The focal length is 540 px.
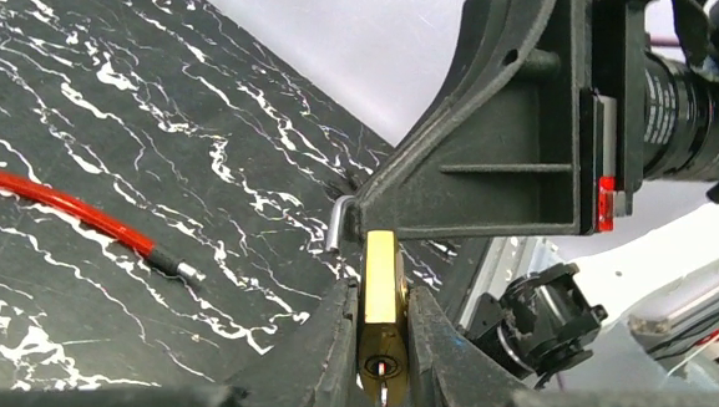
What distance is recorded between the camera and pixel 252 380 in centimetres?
8.1

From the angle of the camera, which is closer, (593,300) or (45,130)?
(593,300)

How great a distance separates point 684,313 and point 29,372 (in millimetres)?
771

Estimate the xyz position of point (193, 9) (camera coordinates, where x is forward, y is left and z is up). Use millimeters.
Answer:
(736, 217, 256)

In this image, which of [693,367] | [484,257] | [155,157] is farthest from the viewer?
[693,367]

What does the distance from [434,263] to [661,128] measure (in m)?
0.437

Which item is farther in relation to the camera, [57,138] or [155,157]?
[155,157]

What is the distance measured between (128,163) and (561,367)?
0.436m

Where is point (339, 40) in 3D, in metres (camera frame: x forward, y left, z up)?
(0.755, 0.026, 0.224)

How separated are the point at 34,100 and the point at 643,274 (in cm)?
56.9

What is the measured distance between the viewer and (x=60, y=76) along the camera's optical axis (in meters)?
0.546

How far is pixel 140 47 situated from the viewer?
633 millimetres

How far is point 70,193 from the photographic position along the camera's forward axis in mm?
464

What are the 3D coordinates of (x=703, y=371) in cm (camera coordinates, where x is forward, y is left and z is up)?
(77.7, -52.8, -25.7)

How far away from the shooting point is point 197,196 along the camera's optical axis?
531 mm

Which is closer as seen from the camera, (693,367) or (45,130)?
(45,130)

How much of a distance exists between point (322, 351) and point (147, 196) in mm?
450

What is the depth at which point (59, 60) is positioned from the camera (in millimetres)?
558

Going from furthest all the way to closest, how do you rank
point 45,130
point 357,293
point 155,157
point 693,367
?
point 693,367 → point 155,157 → point 45,130 → point 357,293

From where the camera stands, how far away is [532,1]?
0.191 m

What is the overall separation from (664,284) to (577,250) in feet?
1.054

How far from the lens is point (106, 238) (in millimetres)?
453

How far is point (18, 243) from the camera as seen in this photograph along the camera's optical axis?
0.414 meters
